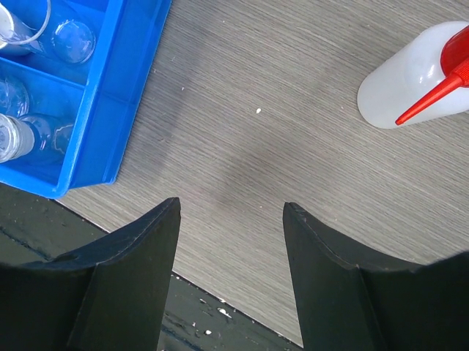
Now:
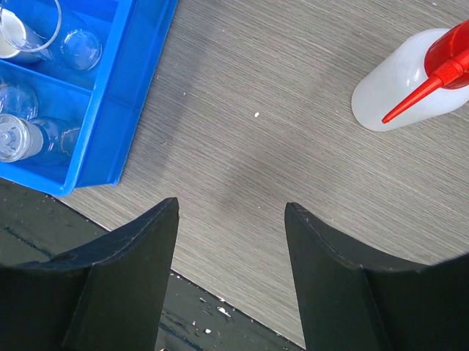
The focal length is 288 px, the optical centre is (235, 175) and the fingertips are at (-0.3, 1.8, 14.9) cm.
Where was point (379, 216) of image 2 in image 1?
[384, 216]
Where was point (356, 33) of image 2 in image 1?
[363, 25]
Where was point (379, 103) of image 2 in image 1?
[389, 101]
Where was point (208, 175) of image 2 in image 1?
[208, 174]
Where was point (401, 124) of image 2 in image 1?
[411, 123]
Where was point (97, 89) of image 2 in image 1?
[90, 85]
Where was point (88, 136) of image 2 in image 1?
[81, 135]
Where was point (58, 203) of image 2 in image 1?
[52, 203]
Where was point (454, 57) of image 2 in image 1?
out of view
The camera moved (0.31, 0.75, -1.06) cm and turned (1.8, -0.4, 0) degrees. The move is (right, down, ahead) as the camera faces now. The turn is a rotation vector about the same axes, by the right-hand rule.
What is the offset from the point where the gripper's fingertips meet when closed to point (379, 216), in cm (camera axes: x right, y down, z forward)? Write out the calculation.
In image 1: (384, 216)
Lens distortion: small
Without the rotation = (384, 216) rotated by (-1.8, 0.4, 0) degrees = (387, 225)
Disparity in y = 225 − 216 = 9 px, too small to triangulate
Depth by eye ≈ 29.2 cm
Right of the camera = (x − centre x) × depth / focal length = (379 − 235) × 29.2 / 288 = 14.6 cm
Down from the camera = (y − centre y) × depth / focal length = (216 − 175) × 29.2 / 288 = 4.2 cm
Offset = (right, down, depth) − fingertips = (14.6, 4.2, 29.2) − (-0.3, 1.8, 14.9) = (14.9, 2.4, 14.3) cm
Between the fingers? no
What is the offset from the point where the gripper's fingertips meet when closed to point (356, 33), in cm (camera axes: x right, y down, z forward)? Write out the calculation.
In image 1: (363, 25)
Lens distortion: small
Without the rotation = (363, 25) rotated by (-1.8, 0.4, 0) degrees = (363, 36)
Disparity in x = 363 − 356 = 7 px, too small to triangulate
Depth by eye ≈ 29.0 cm
Right of the camera ≈ 12.3 cm
Down from the camera ≈ -14.5 cm
Offset = (right, down, depth) − fingertips = (12.3, -14.5, 29.0) − (-0.3, 1.8, 14.9) = (12.6, -16.3, 14.1) cm
Between the fingers? no
